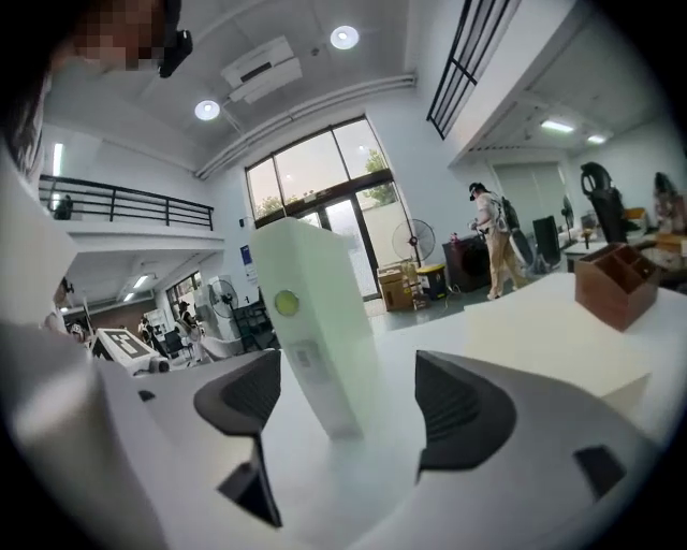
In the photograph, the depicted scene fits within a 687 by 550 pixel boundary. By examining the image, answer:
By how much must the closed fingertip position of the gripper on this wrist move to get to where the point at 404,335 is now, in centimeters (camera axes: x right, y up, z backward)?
(18.7, -14.1, -33.3)

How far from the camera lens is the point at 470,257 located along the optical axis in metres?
2.077

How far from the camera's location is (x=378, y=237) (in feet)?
10.618

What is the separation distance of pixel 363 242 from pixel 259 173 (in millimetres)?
3292

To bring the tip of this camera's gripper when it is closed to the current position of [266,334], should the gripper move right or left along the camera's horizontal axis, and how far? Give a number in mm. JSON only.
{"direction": "left", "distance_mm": 1541}

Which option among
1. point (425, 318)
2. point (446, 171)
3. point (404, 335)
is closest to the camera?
point (404, 335)

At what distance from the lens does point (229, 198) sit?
3.451 meters

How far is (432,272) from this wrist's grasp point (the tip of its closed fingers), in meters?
2.562

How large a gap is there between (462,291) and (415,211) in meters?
1.647

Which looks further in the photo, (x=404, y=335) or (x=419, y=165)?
(x=419, y=165)

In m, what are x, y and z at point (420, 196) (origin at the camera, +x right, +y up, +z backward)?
(1.465, 1.409, -2.738)

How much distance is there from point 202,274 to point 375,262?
4.710 metres

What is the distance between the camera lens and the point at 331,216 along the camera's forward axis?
337.2 centimetres

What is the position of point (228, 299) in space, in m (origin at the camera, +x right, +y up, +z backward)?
(-2.170, -0.549, -2.638)

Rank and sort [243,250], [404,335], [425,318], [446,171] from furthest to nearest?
1. [243,250]
2. [446,171]
3. [425,318]
4. [404,335]

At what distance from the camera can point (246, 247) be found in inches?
135.30

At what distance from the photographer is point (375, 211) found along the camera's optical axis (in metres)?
3.203

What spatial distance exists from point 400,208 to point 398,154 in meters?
1.131

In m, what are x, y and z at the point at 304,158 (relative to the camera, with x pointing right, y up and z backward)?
(-0.930, 2.673, -3.352)

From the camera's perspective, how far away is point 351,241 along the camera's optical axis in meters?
3.338

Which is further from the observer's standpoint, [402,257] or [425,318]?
[402,257]

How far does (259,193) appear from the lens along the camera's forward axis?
11.872 feet

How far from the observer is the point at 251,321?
3410mm

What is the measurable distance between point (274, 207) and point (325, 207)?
4.251 feet

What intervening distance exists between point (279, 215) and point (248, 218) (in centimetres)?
79.6

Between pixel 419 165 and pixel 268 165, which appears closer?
pixel 419 165

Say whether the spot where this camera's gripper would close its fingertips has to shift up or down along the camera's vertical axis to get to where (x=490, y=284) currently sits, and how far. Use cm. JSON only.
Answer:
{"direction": "down", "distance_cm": 17.1}
